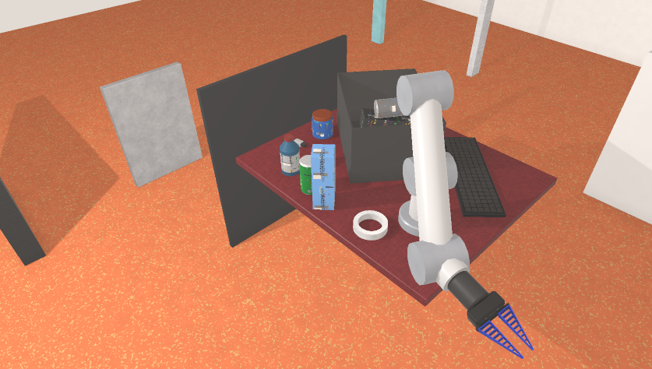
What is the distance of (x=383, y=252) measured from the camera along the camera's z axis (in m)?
1.274

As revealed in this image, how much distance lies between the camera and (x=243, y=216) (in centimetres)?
207.3

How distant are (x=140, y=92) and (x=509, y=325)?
1.990m

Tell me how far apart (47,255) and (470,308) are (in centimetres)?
197.2

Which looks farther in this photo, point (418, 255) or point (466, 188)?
point (466, 188)

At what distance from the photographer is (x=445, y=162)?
1135 millimetres

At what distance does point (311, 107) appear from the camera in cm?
204.8

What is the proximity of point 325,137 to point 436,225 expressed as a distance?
74.4 centimetres

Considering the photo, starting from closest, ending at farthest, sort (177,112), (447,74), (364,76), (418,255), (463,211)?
(418,255), (447,74), (463,211), (364,76), (177,112)

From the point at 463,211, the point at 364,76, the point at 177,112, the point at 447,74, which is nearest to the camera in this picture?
the point at 447,74

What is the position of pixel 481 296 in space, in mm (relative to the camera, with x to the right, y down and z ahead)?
(351, 251, 1000)

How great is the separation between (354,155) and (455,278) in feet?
1.818

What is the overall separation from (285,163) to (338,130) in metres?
0.351

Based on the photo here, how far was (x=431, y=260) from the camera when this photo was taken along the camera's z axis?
1053 millimetres

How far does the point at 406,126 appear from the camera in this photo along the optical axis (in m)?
1.392

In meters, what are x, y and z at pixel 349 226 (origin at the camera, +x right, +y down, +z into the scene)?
(0.072, 0.127, 1.359)

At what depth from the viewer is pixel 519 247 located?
6.900ft

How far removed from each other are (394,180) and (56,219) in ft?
5.923

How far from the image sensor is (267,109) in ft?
6.124

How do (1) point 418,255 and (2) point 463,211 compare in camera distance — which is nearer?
(1) point 418,255

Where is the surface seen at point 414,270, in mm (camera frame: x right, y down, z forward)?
(223, 216, 1116)

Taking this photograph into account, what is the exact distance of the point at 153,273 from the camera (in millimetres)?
2006

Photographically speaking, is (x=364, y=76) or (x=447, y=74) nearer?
(x=447, y=74)
